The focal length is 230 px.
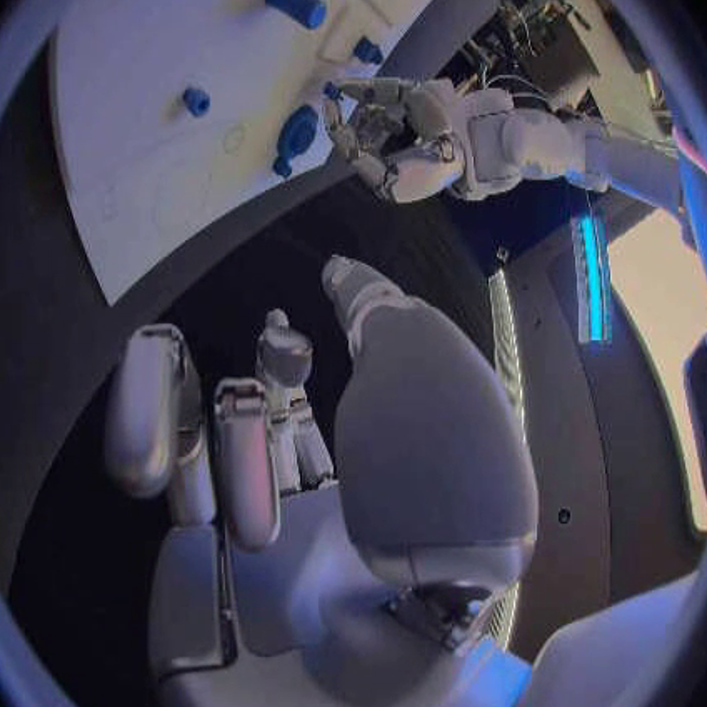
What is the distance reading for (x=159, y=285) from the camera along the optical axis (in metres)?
0.208

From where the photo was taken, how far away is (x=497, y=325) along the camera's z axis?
2.518 meters

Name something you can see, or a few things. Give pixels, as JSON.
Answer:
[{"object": "board", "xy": [145, 89]}]

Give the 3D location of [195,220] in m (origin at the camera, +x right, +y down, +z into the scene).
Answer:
(-0.163, -0.112, 0.184)

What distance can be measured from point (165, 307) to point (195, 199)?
140 millimetres

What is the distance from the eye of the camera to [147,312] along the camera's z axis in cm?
20.4

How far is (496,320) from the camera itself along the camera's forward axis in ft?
8.401

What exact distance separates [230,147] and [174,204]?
0.218 feet

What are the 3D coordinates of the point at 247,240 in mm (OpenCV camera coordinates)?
(-182, -158, 345)

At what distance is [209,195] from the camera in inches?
6.98

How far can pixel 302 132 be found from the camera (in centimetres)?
21.2

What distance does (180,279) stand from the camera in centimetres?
24.1

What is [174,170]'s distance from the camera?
0.117 meters
